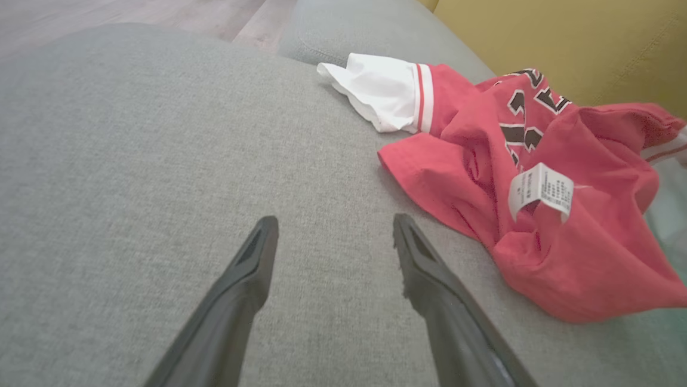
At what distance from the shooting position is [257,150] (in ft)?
0.699

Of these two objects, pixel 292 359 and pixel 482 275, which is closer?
pixel 292 359

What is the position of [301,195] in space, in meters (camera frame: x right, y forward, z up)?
(-0.028, 0.194, -0.001)

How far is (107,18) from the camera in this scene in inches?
42.51

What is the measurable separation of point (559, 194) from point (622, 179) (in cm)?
7.3

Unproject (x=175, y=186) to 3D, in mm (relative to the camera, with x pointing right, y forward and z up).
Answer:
(-101, 172, 5)

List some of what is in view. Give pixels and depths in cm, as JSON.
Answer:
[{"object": "garment", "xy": [550, 209], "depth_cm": 16.6}]

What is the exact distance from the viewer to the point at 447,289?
74mm

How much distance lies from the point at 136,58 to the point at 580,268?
38.7 centimetres

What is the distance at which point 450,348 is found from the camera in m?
0.064

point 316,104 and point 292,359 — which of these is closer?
point 292,359

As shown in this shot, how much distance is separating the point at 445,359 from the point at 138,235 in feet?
0.503

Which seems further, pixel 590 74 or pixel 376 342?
pixel 590 74

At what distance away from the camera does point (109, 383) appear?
4.20 inches

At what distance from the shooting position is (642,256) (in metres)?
0.181

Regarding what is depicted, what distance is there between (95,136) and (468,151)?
0.261 metres

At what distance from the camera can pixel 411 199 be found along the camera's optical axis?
223 millimetres

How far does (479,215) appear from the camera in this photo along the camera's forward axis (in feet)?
0.673
